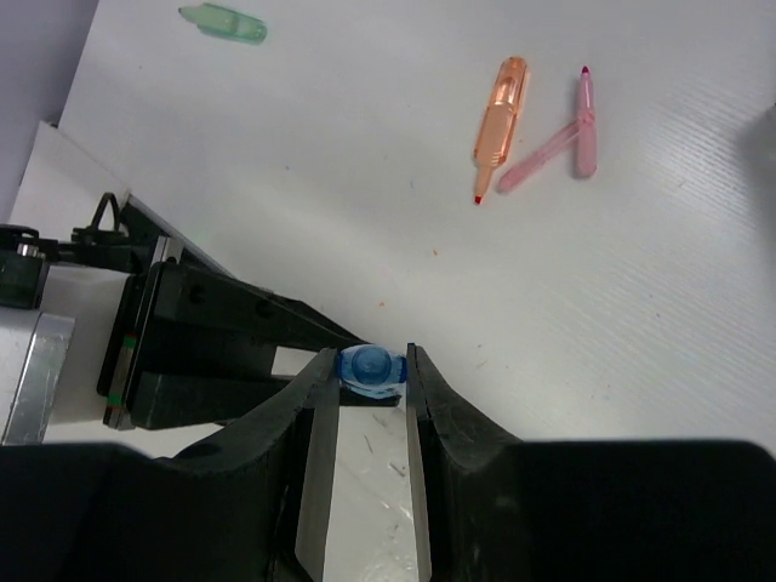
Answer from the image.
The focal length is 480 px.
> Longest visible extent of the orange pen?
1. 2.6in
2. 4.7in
2. 4.7in
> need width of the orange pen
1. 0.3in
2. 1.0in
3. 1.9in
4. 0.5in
2. 1.0in
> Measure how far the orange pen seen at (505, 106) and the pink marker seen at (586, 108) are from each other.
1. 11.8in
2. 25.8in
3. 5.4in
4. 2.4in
4. 2.4in
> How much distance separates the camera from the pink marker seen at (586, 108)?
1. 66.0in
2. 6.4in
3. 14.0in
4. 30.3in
3. 14.0in
